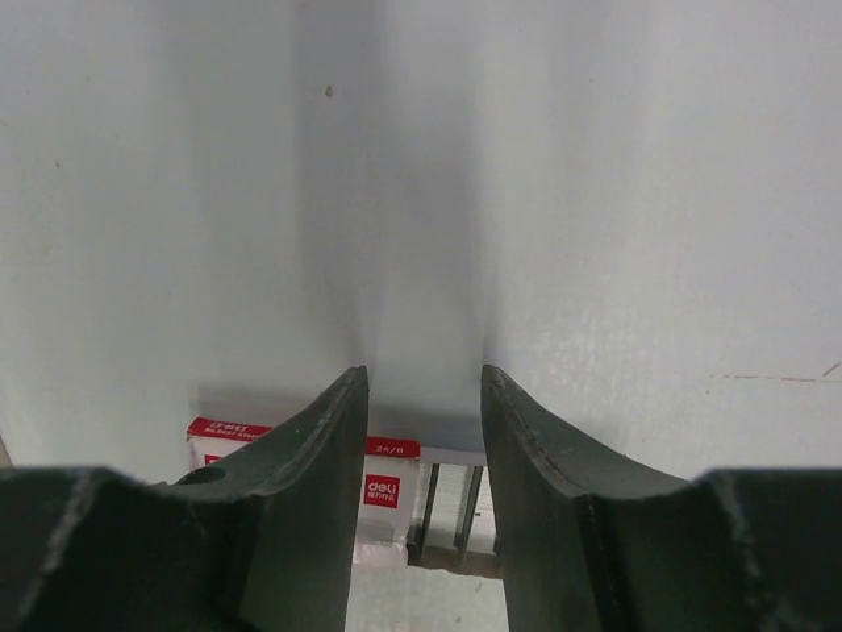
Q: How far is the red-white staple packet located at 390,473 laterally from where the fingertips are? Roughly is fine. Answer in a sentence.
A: The lateral shift required before the jaws line up with the red-white staple packet located at 390,473 is 9 mm to the left.
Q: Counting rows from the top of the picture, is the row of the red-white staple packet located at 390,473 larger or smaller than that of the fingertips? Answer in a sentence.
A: The row number is larger for the red-white staple packet located at 390,473.
